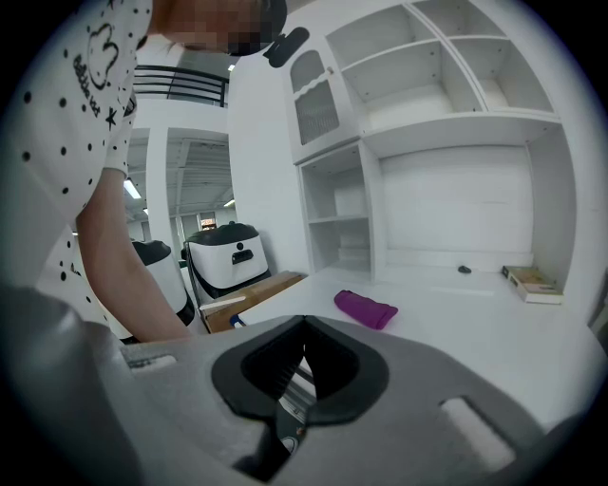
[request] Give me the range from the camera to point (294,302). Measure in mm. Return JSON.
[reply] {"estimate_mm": 449}
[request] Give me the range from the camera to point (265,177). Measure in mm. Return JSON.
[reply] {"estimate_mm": 1103}
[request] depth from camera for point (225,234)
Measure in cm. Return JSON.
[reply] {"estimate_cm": 87.2}
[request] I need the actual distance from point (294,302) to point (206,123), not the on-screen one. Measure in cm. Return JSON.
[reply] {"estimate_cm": 220.0}
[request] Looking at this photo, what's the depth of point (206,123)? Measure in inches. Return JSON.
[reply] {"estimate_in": 49.0}
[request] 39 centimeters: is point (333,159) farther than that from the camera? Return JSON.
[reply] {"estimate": true}
